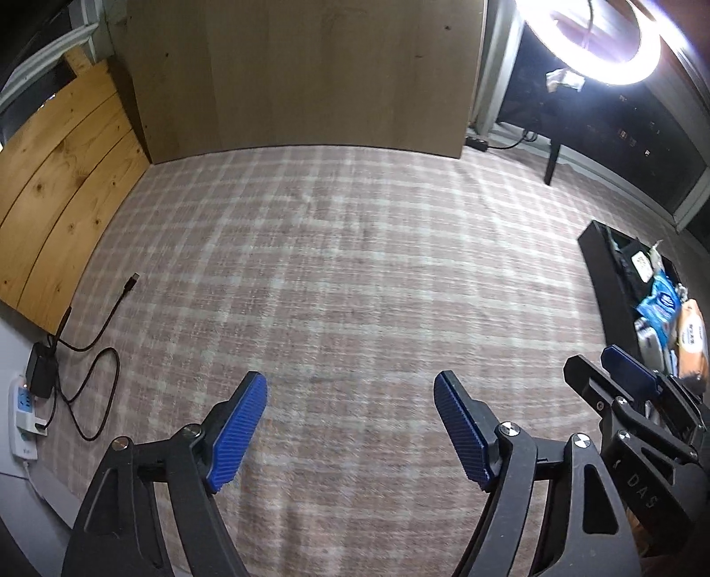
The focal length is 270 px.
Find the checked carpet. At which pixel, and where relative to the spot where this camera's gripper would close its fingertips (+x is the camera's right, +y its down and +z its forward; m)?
[355,275], offset (0.002, -0.058, 0.140)

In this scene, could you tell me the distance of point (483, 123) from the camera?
395 mm

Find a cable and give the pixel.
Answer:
(110, 318)

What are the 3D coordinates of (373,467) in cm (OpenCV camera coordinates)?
(1.7, 13.7, 19.1)

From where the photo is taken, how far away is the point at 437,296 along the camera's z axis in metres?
0.261

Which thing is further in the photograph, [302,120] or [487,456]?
[302,120]

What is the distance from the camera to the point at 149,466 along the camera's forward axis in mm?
51

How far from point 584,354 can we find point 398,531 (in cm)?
27.4

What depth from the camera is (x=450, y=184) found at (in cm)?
33.6

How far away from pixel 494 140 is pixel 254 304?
0.491 meters

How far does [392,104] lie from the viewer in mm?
309

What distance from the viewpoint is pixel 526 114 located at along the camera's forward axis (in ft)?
1.147

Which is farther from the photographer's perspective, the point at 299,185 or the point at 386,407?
the point at 299,185

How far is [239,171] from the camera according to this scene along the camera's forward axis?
35.1 cm

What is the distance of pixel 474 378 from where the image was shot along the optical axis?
0.734 ft

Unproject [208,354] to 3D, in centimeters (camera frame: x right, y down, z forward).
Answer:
(-13.9, 5.3, 23.2)

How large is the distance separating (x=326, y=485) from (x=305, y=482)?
17 millimetres

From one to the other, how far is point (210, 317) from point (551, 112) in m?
0.630
